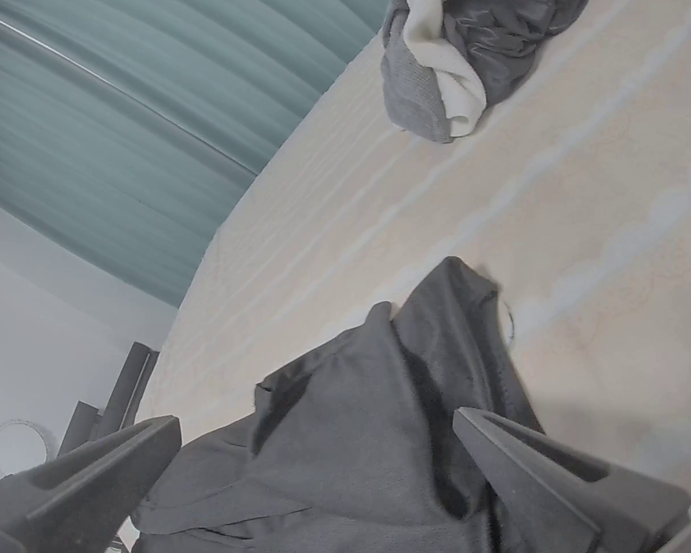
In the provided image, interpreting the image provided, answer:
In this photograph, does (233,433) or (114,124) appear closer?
(233,433)

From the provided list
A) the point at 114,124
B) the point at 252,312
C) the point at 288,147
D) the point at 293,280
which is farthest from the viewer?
the point at 114,124

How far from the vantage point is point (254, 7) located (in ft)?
3.326

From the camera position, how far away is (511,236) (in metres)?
0.157

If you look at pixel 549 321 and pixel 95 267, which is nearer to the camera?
pixel 549 321

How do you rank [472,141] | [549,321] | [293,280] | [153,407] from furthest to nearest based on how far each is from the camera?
[153,407] → [293,280] → [472,141] → [549,321]

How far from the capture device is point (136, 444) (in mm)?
60

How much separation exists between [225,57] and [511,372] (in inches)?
65.12

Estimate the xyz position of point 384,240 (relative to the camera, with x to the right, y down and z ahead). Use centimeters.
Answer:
(3.4, -3.1, 25.4)

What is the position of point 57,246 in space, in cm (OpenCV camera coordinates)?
(-245.8, -25.1, 183.1)

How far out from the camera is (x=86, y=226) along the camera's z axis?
69.43 inches

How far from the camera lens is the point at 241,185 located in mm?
1682

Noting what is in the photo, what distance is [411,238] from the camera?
22.7 centimetres

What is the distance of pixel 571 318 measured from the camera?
114 millimetres

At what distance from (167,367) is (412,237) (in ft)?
2.861

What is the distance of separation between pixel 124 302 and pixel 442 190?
2730mm

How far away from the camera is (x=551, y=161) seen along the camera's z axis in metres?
0.153

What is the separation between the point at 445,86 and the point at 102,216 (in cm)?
240.8

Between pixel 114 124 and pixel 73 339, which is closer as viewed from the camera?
pixel 114 124

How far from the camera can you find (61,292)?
5.669ft

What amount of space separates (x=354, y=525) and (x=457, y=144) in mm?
277

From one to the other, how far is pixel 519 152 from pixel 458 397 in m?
0.159

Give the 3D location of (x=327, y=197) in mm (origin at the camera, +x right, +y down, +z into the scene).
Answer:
(-24, -112, 414)
